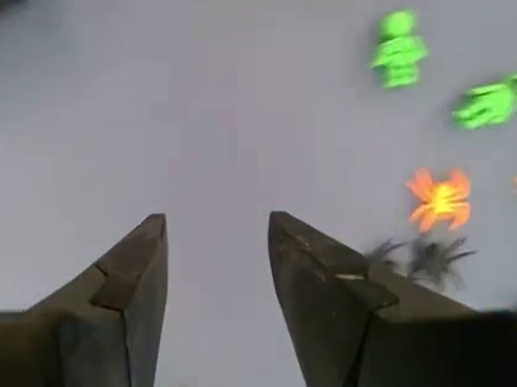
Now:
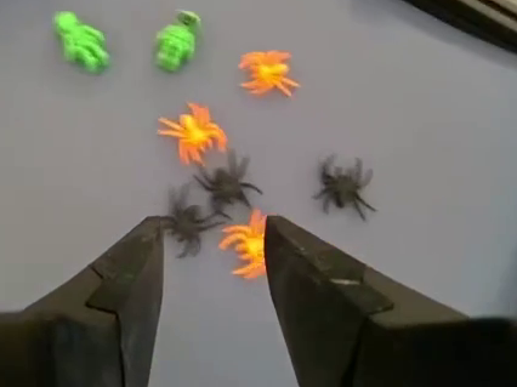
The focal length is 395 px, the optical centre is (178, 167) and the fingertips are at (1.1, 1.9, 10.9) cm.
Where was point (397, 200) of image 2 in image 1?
out of view
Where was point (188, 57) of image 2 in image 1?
[492, 123]
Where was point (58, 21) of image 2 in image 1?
[390, 24]
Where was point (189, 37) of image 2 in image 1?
[508, 106]
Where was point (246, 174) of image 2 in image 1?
[459, 261]
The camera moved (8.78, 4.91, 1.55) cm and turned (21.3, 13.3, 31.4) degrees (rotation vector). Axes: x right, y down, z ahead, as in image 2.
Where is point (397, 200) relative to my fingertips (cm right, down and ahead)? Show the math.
In image 1: out of view, so can't triangulate
Depth ≈ 19.7 cm
Right of the camera = (x − centre x) × depth / focal length = (397 − 178) × 19.7 / 395 = 10.9 cm
Down from the camera = (y − centre y) × depth / focal length = (200 − 167) × 19.7 / 395 = 1.6 cm
Offset = (right, down, depth) − fingertips = (10.9, 1.6, 19.7) − (1.1, 1.9, 10.9) = (9.8, -0.3, 8.8) cm
Between the fingers? no
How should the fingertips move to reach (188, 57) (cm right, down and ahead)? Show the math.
In image 1: (492, 123)
Lens distortion: small
With the camera's turn undone = (492, 123) rotated by (-21.3, -13.3, -31.4) degrees = (339, 149)
Shift in x = 339 − 188 = 151 px
Pixels from centre = 339 − 178 = 161 px
Depth = (focal length × move right − pixels from centre × move ahead) / shift = (395 × 8.78 − 161 × 1.55) / 151 = (3468.1 − 249.55) / 151 = 3218.55 / 151 = 21.3 cm
Right of the camera = (x − centre x) × depth / focal length = (188 − 178) × 21.3 / 395 = 0.5 cm
Down from the camera = (y − centre y) × depth / focal length = (57 − 167) × 21.3 / 395 = -5.9 cm
Offset = (right, down, depth) − fingertips = (0.5, -5.9, 21.3) − (1.1, 1.9, 10.9) = (-0.6, -7.8, 10.4) cm
Between the fingers? no
